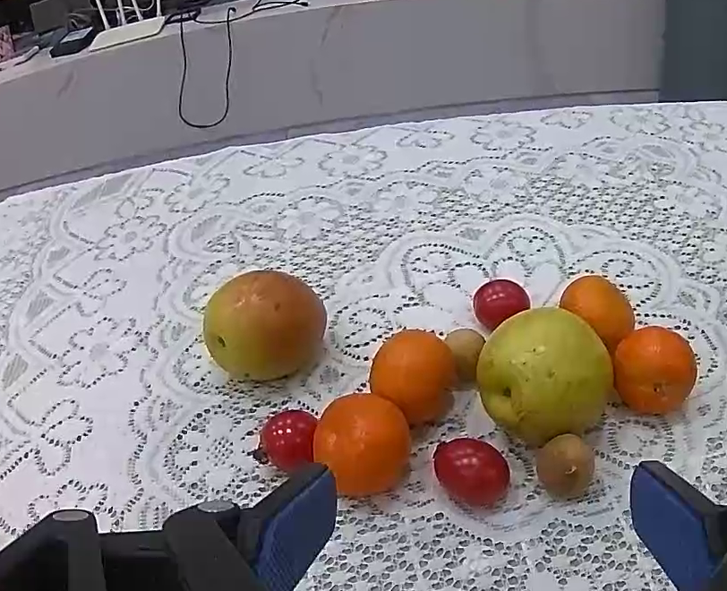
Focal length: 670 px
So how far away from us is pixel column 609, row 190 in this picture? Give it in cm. Approximately 49.2 centimetres.
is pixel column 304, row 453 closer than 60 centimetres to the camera Yes.
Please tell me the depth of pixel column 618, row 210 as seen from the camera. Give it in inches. Approximately 18.4 inches.
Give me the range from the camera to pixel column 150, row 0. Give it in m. Approximately 1.605 metres.
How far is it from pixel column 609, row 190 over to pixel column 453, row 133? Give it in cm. Approximately 16.5 centimetres.
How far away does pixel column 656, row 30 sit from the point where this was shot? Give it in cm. Approximately 153.5 centimetres.
